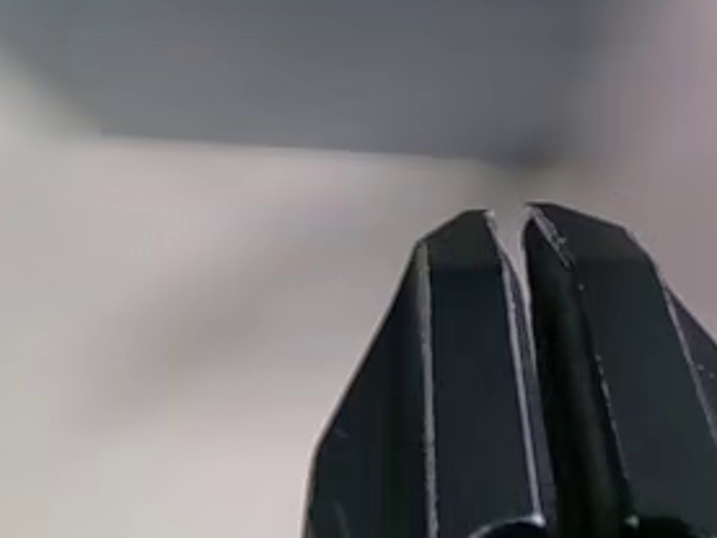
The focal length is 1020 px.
- From this vantage point, how far off is the surface at (x=441, y=358) in cm? Just the number.
= 7.1
- Give the depth of the surface at (x=573, y=373) relative to the camera. [cm] Just the number.
= 7.1
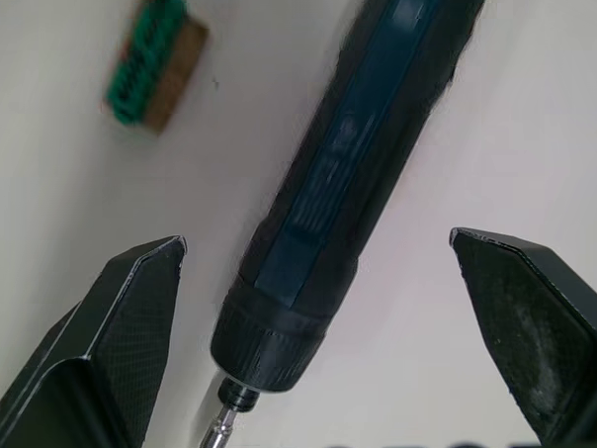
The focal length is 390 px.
- From this vantage point, how far off is the surface at (x=264, y=331) in cm? Just the number.
= 12.0
- Give the depth of the surface at (x=553, y=409) relative to the camera. [cm] Just the number.
= 6.8
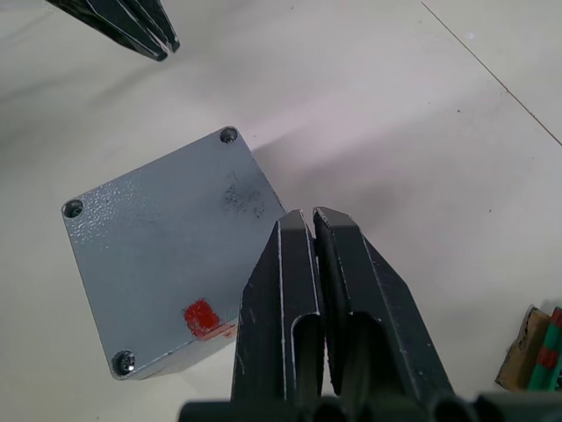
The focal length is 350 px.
- From this vantage point, how far off is the surface at (x=97, y=86) in cm? Just the number.
= 21.8
- Give the depth of the surface at (x=428, y=49) relative to the camera. [cm] Just the number.
= 22.2
